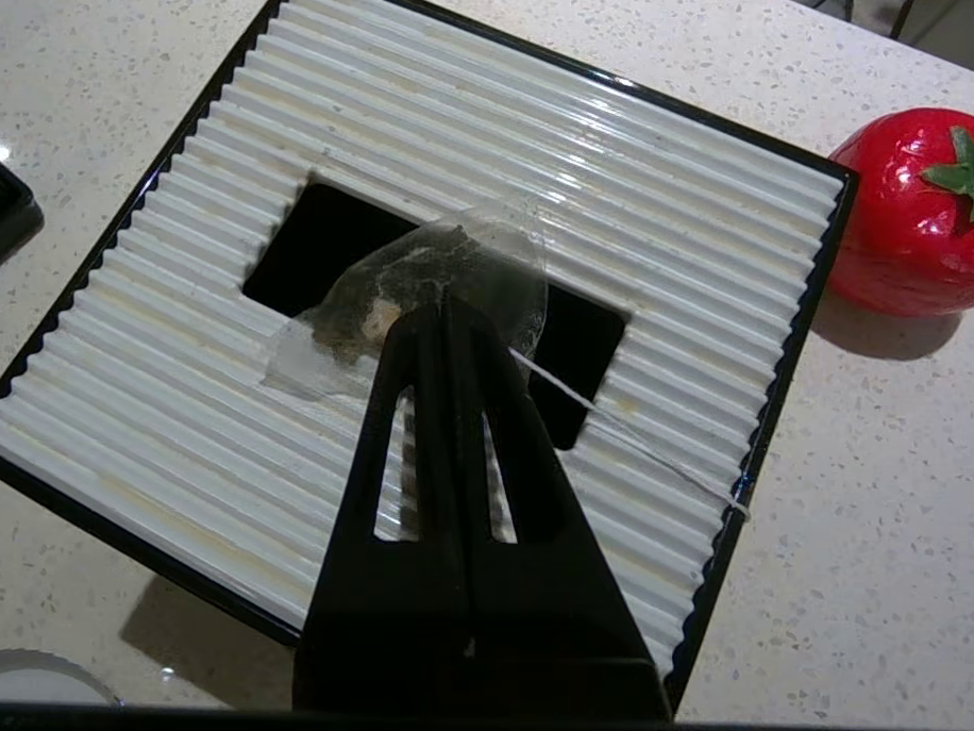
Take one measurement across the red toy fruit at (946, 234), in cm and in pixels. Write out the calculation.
Actual span ~ 7.8 cm
Edge pixels: (943, 314), (953, 110)
Span in pixels = sqrt((953 - 943)**2 + (314 - 110)**2) = 204 px
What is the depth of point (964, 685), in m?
0.248
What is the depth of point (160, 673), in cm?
25.5
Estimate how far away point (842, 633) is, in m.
0.254
